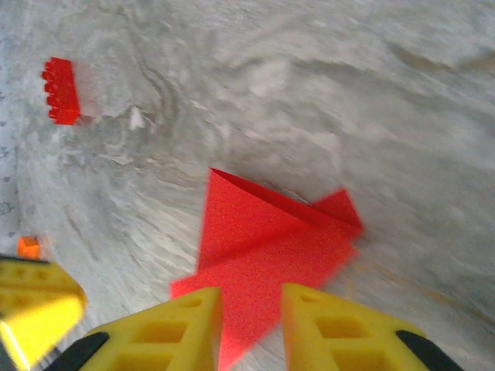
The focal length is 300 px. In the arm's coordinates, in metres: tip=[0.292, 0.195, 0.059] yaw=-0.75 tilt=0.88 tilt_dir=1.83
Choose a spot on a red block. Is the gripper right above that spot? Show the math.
Red block: pixel (64, 112)
Spot straight below the gripper: (311, 275)
Offset right in the picture ≈ -0.290 m
Offset up in the picture ≈ 0.112 m
Picture right, in the arm's axes = (cos(yaw), sin(yaw)) = (cos(-0.75), sin(-0.75)) = (0.732, -0.682)
Picture up, in the arm's axes = (-sin(yaw), cos(yaw)) = (0.682, 0.732)
Move = offset right × picture right + offset up × picture up = -0.290 × (0.732, -0.682) + 0.112 × (0.682, 0.732) = (-0.136, 0.280) m
New position = tip + move = (0.292, 0.195) + (-0.136, 0.280) = (0.156, 0.475) m
Length of the move = √((-0.136)² + 0.280²) = 0.311 m
Lined up (within 0.02 m)? 0.311 ≥ 0.02, so no
